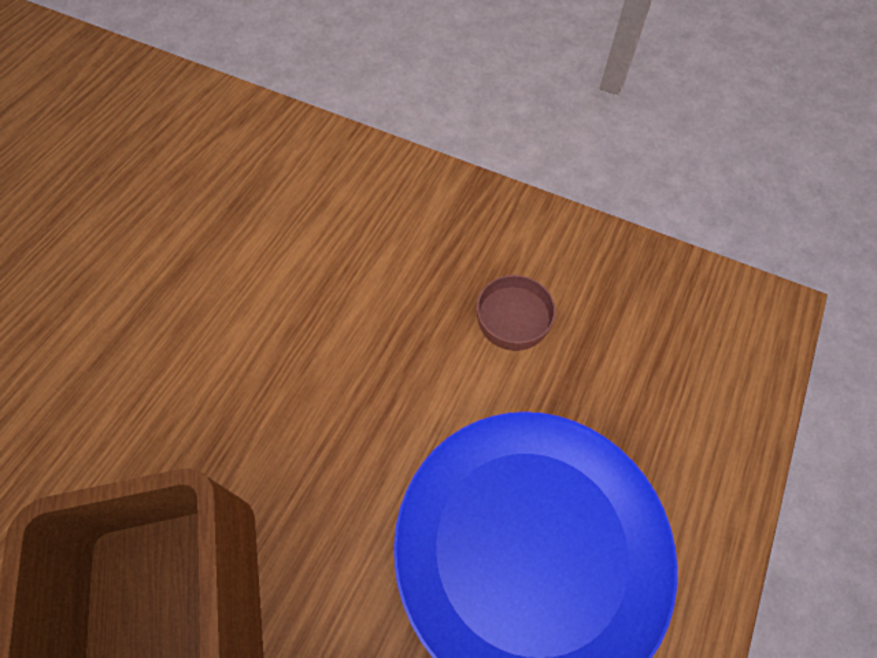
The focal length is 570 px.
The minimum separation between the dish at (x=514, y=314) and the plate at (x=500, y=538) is 5 cm.
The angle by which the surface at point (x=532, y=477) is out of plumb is 90°.
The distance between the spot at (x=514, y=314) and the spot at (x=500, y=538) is 16 cm.
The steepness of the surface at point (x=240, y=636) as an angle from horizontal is 90°.
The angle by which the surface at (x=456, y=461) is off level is 20°.
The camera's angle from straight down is 28°.
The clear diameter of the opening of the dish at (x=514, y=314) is 5 cm.
